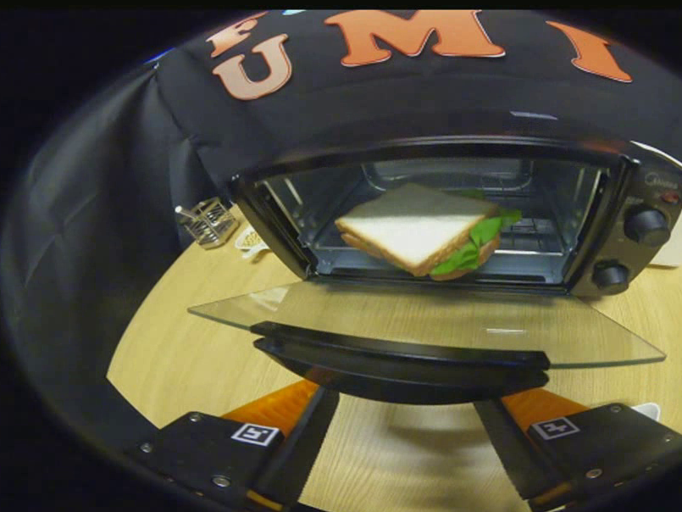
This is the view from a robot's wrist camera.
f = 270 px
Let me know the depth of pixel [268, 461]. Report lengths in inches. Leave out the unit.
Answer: 2.4
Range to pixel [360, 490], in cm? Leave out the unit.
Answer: 13.7
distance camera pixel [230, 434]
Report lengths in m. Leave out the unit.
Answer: 0.068
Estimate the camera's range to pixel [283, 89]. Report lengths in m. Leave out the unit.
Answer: 0.530
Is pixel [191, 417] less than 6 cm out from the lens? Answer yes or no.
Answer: No.
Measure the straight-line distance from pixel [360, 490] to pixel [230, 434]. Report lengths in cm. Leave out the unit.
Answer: 15.0
